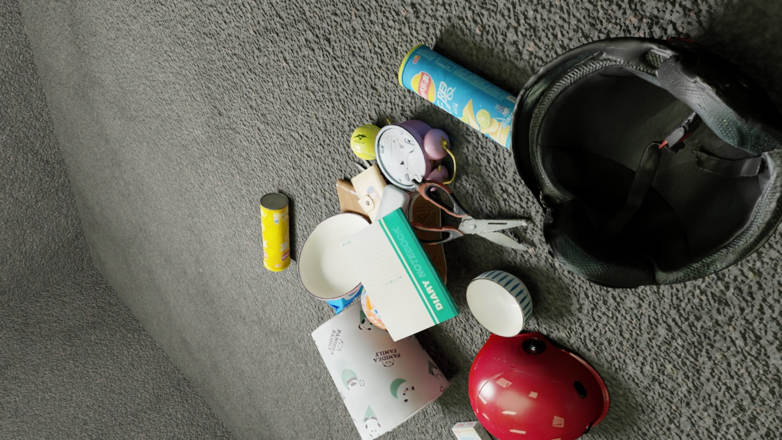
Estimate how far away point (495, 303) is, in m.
0.926
